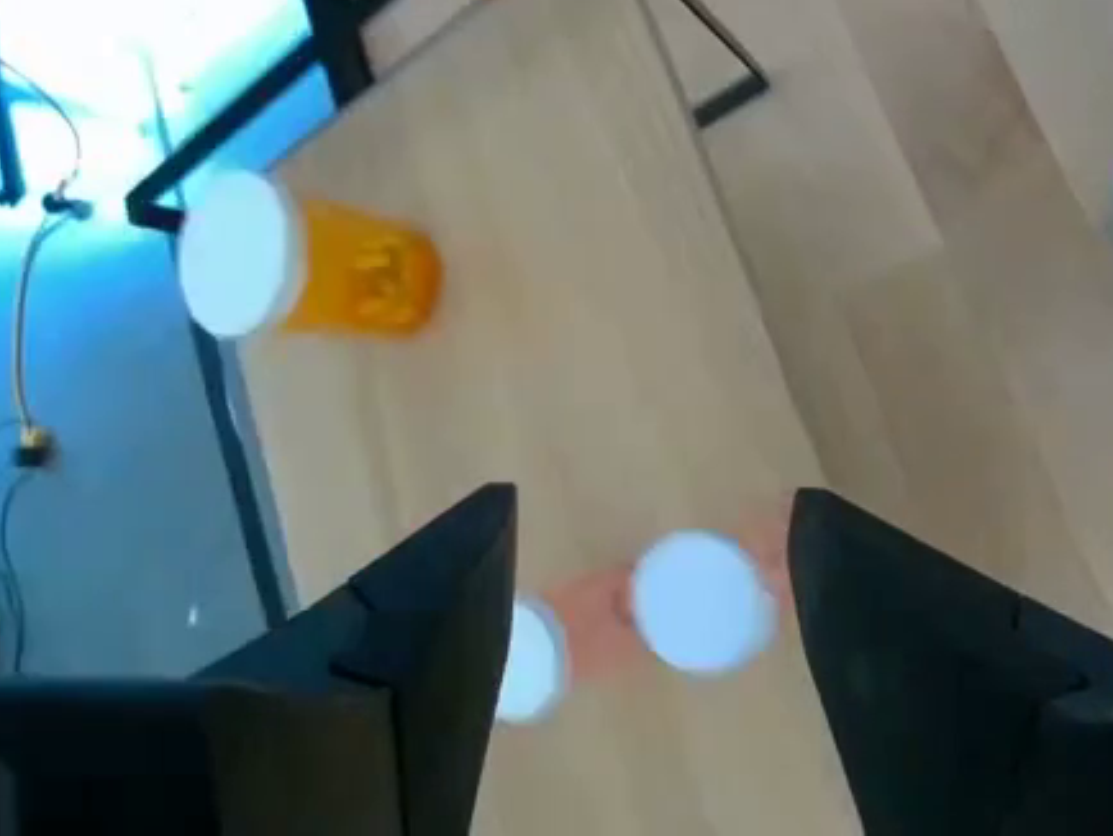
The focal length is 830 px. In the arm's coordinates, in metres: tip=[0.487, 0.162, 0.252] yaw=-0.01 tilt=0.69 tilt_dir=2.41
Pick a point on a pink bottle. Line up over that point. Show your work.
Pink bottle: at (696, 603)
Spot straight below the gripper: (955, 476)
Offset right in the image ≈ -0.017 m
Offset up in the image ≈ -0.018 m
Image right, in the arm's axes = (cos(yaw), sin(yaw)) = (cos(-0.01), sin(-0.01)) = (1.000, -0.010)
Image up, in the arm's axes = (-sin(yaw), cos(yaw)) = (0.010, 1.000)
Move = offset right × image right + offset up × image up = -0.017 × (1.000, -0.010) + (-0.018) × (0.010, 1.000) = (-0.017, -0.018) m
Goal = tip + move = (0.487, 0.162) + (-0.017, -0.018) = (0.470, 0.144) m
Length of the move = √((-0.017)² + (-0.018)²) = 0.025 m
Lined up already (within 0.02 m)? 0.025 ≥ 0.02, so no
